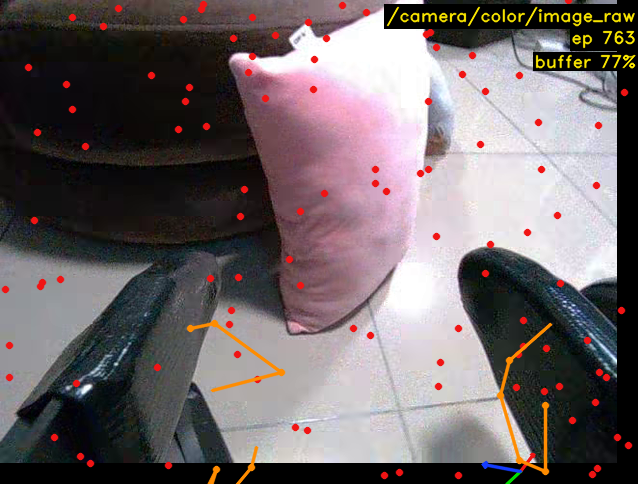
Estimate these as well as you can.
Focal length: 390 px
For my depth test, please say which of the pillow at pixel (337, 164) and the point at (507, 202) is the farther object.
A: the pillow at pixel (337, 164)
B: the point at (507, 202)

B

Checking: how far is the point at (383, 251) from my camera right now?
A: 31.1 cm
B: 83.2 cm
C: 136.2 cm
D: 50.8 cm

D

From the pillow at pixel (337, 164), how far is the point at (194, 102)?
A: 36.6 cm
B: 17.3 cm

B

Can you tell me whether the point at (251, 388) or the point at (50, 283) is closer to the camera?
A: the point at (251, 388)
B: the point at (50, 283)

A

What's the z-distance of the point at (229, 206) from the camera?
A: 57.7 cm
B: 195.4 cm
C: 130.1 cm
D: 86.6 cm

A

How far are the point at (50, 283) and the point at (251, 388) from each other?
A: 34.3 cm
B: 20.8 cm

A

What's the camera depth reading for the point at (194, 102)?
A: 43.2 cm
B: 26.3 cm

A

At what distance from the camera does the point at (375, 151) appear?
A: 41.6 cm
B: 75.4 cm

A

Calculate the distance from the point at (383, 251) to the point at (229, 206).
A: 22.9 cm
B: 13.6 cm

A

